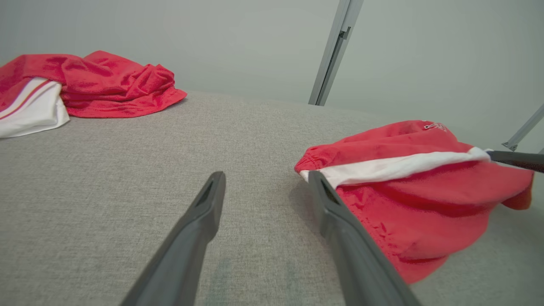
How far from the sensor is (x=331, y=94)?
0.741 metres

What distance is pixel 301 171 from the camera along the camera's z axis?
17.3cm

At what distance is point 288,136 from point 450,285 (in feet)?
0.721

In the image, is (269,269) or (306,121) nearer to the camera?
(269,269)

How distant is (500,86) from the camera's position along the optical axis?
30.32 inches

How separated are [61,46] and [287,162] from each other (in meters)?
0.698

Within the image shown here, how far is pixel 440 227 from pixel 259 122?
240 millimetres

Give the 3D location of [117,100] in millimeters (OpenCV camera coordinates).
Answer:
(-205, -63, 279)

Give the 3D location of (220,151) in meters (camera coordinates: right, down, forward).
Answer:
(-0.057, 0.004, 0.239)

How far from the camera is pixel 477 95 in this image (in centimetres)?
78.8

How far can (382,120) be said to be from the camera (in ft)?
1.438

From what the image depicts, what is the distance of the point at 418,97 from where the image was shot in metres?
0.776

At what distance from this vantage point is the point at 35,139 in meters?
0.208

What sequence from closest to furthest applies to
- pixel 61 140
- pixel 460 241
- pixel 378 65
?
pixel 460 241 < pixel 61 140 < pixel 378 65

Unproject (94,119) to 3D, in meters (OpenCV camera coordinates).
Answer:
(-0.216, -0.035, 0.254)

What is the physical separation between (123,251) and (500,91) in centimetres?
123.2

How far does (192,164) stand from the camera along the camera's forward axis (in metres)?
0.215

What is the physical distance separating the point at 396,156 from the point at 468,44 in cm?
79.5

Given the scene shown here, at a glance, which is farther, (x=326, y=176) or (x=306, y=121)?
(x=306, y=121)

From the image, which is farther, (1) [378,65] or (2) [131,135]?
(1) [378,65]

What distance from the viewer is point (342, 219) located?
2.92 inches

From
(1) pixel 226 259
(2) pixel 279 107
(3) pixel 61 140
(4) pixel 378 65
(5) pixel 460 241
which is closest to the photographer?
(1) pixel 226 259

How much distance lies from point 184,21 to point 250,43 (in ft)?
0.596
